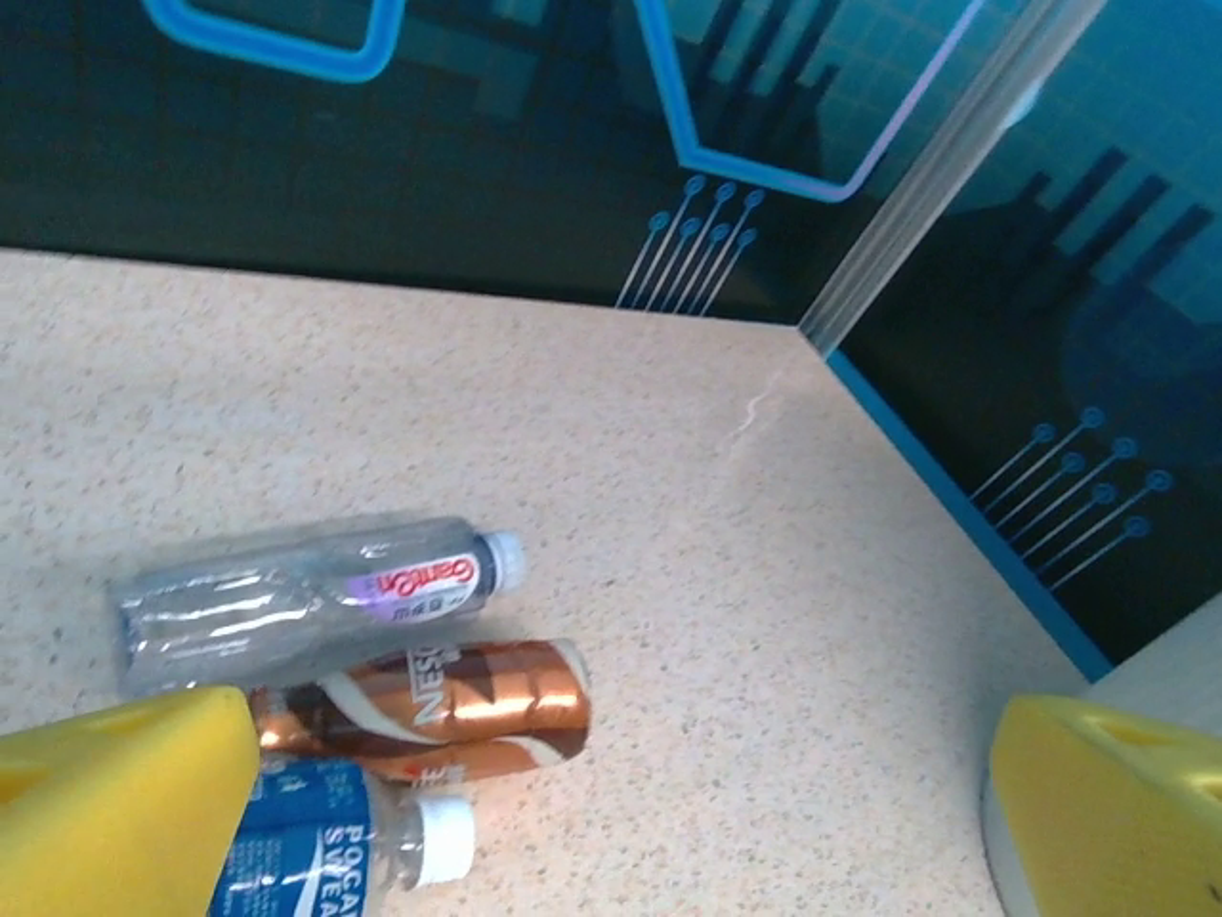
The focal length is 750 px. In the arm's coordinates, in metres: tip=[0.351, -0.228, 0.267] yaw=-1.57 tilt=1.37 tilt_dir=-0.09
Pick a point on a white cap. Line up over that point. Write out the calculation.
White cap: at (447, 820)
Where the gripper would land: below the image
Offset right in the image ≈ 0.024 m
Offset up in the image ≈ 0.074 m
Image right, in the arm's axes = (cos(yaw), sin(yaw)) = (cos(-1.57), sin(-1.57)) = (0.001, -1.000)
Image up, in the arm's axes = (-sin(yaw), cos(yaw)) = (1.000, 0.001)
Move = offset right * image right + offset up * image up = 0.024 * (0.001, -1.000) + 0.074 * (1.000, 0.001) = (0.074, -0.024) m
Target = tip + move = (0.351, -0.228) + (0.074, -0.024) = (0.425, -0.252) m
Length of the move = sqrt(0.074^2 + (-0.024)^2) = 0.078 m
Lined up to begin with (within 0.02 m)? 0.078 >= 0.02, so no
